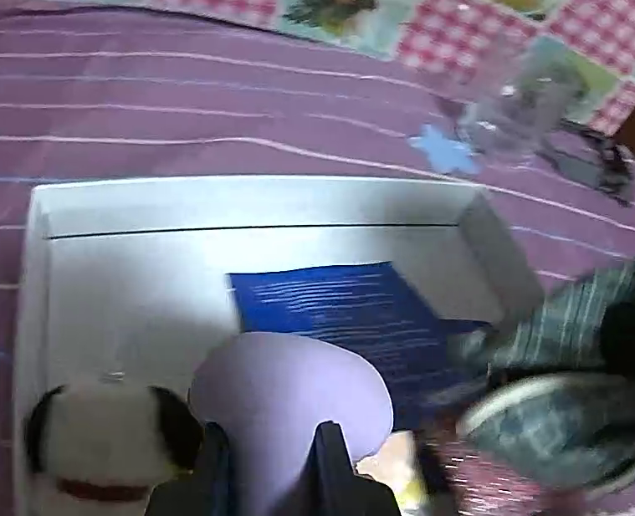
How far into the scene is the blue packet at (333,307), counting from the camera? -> 25.6cm
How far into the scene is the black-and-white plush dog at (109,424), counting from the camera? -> 16.0cm
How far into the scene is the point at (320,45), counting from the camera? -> 48.6cm
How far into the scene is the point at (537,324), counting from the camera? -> 15.3cm
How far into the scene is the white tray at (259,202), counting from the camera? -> 28.4cm
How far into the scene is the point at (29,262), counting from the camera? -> 20.0cm
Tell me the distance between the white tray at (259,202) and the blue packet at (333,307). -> 7.4cm
